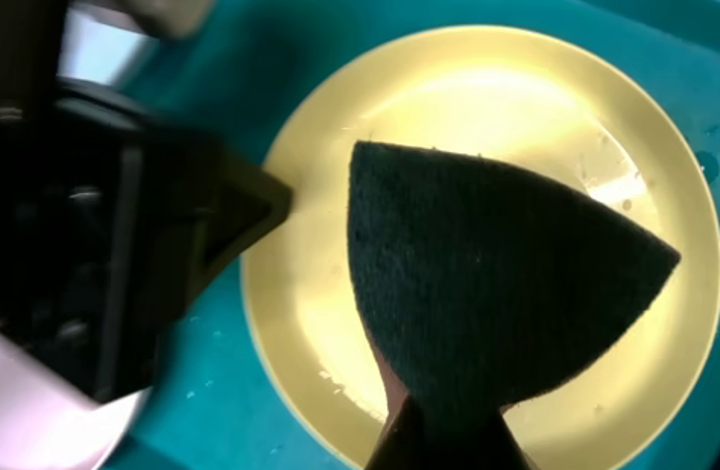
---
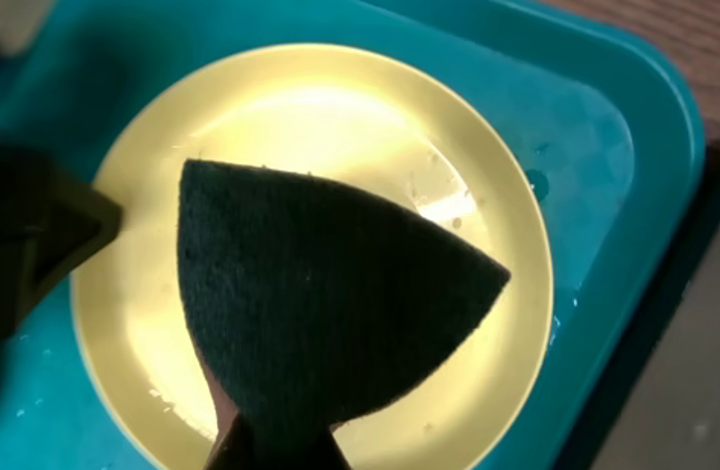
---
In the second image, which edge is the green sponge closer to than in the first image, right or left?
left
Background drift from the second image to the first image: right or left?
right
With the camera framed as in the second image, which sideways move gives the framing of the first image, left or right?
left
